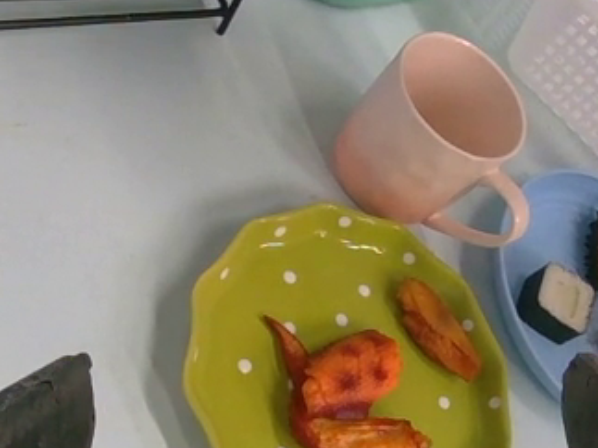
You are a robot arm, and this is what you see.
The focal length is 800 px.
Comparing how far the spot at x=143, y=256 and the spot at x=62, y=374 are from the camera, the farther is the spot at x=143, y=256.
The spot at x=587, y=230 sits 57.0 centimetres from the camera.
The distance between the lens and the spot at x=582, y=130 is 62.1 centimetres.
As far as I can tell, the spot at x=373, y=224 is 46.4 centimetres from the camera.
The actual distance between the spot at x=62, y=374 and the spot at x=143, y=256 is close to 28.4 centimetres.
The range from the camera to the spot at x=452, y=156 is 43.1 centimetres.
Taking depth into account, the spot at x=271, y=323 and the spot at x=373, y=224 are 9.1 centimetres apart.
